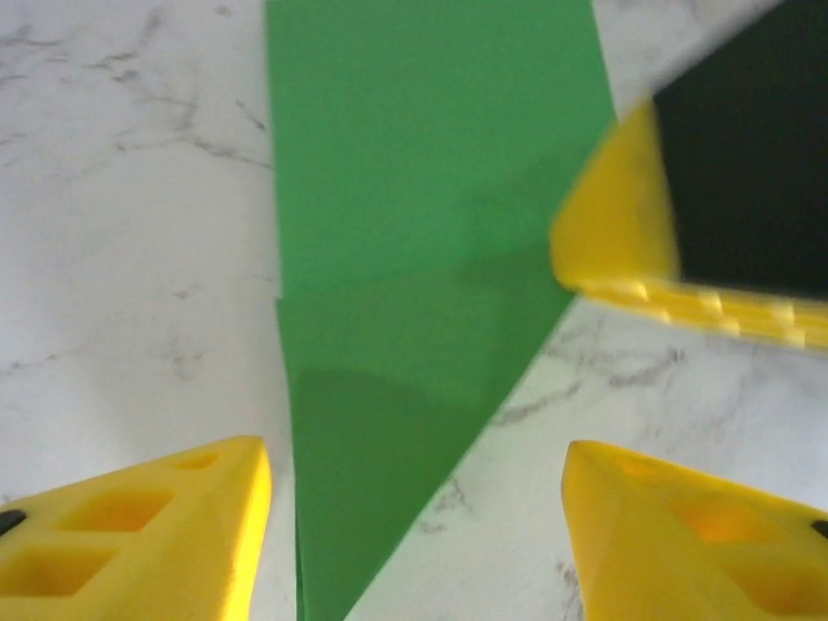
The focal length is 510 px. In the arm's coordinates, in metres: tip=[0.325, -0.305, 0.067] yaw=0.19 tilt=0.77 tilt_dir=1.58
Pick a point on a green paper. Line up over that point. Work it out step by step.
Green paper: pixel (437, 126)
Going straight down, the gripper lands at: (392, 455)
Error right in the image ≈ 0.012 m
Error up in the image ≈ 0.101 m
Image right, in the arm's axes = (cos(yaw), sin(yaw)) = (cos(0.19), sin(0.19)) = (0.982, 0.189)
Image up, in the arm's axes = (-sin(yaw), cos(yaw)) = (-0.189, 0.982)
Move = error right · image right + error up · image up = 0.012 · (0.982, 0.189) + 0.101 · (-0.189, 0.982) = (-0.007, 0.101) m
New position = tip + move = (0.325, -0.305) + (-0.007, 0.101) = (0.318, -0.204) m
Distance to move = √((-0.007)² + 0.101²) = 0.101 m
Lined up before the move (within 0.02 m)? 0.101 ≥ 0.02, so no
